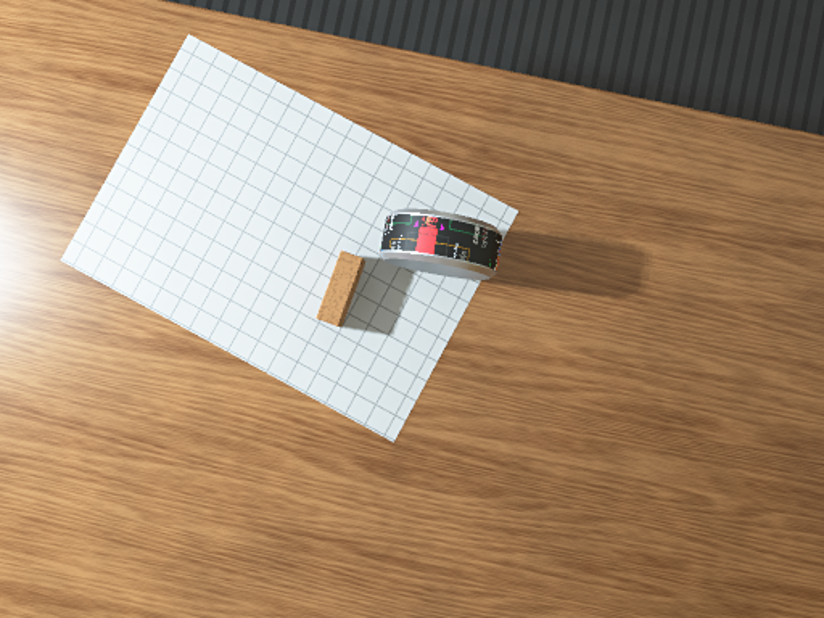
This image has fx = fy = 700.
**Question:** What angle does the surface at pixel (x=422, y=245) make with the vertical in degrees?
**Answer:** 72 degrees.

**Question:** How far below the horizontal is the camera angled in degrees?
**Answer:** 88 degrees.

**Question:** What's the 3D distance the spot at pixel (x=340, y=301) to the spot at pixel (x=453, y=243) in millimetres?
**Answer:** 104 millimeters.

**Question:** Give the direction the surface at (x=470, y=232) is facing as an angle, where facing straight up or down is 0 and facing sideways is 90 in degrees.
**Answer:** 25 degrees.

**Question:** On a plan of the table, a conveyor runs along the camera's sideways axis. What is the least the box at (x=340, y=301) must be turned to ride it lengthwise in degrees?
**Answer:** 70 degrees.

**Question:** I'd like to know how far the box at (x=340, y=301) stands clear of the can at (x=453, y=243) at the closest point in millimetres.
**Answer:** 15 millimeters.

